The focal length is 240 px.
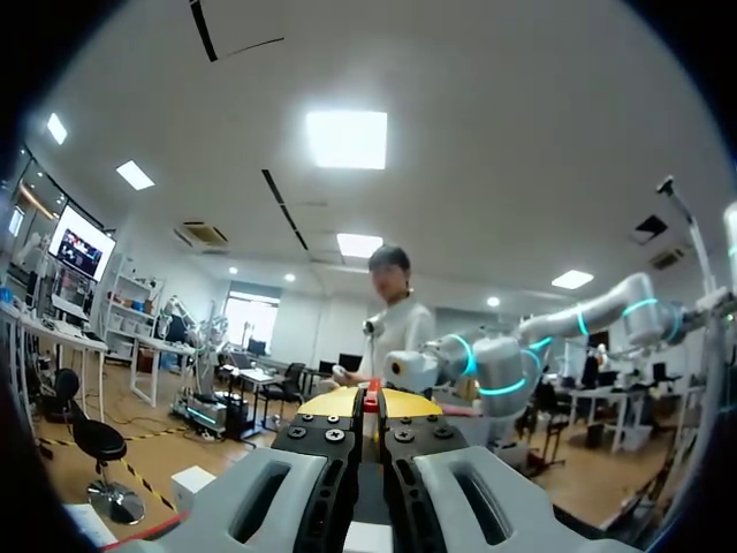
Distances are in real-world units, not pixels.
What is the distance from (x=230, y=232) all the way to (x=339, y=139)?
2538 millimetres

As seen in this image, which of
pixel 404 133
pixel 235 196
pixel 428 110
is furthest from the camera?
pixel 235 196

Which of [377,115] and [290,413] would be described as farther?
[290,413]

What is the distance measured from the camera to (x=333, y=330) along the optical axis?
5.036m

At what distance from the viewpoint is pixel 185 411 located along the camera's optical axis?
1742 millimetres

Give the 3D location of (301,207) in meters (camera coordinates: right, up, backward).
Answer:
(-0.829, 0.872, -2.591)

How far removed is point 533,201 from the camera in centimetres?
195.2

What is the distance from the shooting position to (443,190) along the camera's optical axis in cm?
211.5

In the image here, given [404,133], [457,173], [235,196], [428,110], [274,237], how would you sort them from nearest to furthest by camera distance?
[428,110], [404,133], [457,173], [235,196], [274,237]

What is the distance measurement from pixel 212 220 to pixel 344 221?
6.577 feet

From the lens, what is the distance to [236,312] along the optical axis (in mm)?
5133

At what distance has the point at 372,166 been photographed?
1870 mm

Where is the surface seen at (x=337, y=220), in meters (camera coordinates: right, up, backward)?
(-0.431, 0.762, -2.814)

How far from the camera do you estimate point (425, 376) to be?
0.415 m

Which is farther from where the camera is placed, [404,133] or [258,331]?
[258,331]

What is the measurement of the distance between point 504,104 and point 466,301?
4150 mm

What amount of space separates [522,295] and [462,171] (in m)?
3.453

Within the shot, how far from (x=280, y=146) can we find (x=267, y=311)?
13.776 ft

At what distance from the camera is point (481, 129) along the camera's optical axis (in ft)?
4.525

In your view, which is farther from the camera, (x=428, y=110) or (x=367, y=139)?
(x=367, y=139)

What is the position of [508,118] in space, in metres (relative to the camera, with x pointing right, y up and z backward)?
(0.933, 1.160, -1.211)

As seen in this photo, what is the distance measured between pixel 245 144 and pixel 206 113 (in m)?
0.500

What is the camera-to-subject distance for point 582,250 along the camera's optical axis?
2485mm
